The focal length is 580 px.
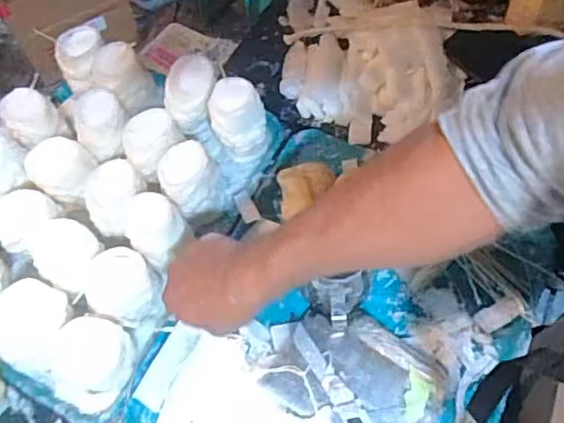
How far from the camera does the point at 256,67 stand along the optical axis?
0.785 m

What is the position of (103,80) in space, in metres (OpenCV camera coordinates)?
(-0.232, -0.170, 0.739)

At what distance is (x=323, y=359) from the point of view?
2.050 ft

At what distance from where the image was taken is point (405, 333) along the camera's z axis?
2.153ft

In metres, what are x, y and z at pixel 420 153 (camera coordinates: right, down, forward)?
(0.100, -0.042, 0.421)

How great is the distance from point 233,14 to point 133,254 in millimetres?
1386

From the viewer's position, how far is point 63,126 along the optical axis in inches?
29.43

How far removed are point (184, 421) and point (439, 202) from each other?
0.370 meters

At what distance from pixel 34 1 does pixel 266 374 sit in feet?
4.685

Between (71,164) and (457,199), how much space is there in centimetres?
47.1

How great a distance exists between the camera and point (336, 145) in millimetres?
769

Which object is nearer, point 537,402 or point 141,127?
point 537,402

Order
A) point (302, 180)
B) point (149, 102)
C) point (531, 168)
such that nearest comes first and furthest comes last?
point (531, 168) < point (302, 180) < point (149, 102)

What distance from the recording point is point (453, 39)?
0.717 meters

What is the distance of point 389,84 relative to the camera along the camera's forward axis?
723 mm

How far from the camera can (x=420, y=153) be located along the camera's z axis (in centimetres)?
42.1

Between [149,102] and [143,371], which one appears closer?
[143,371]

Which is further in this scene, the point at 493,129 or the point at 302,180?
the point at 302,180

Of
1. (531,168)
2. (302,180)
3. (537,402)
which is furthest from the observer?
(302,180)

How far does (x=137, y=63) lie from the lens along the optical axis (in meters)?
0.754

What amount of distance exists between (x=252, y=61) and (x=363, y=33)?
156 millimetres

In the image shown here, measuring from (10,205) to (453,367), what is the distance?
0.521 meters

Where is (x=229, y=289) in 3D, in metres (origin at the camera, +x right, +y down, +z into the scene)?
(-0.045, 0.066, 0.502)
